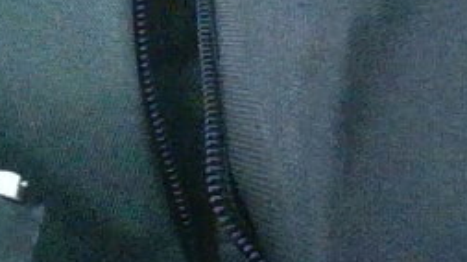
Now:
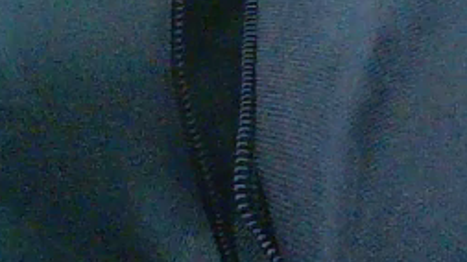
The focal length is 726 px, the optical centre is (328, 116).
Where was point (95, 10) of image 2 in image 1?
[46, 16]
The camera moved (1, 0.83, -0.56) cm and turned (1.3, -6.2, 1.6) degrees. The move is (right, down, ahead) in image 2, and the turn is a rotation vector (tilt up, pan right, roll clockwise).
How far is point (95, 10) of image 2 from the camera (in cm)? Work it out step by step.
Match in image 1: (46, 16)
Lens distortion: small
Without the rotation = (46, 16) rotated by (-1.3, 6.2, -1.6) degrees = (131, 42)
Parallax in x = 131 - 95 = 36 px
Pixels from centre = 131 - 328 = -197 px
Depth = (focal length · move right - pixels from centre · move ahead) / parallax = (726 · 1 - (-197) · (-0.56)) / 36 = (726 - 110.32) / 36 = 615.68 / 36 = 17.1 cm
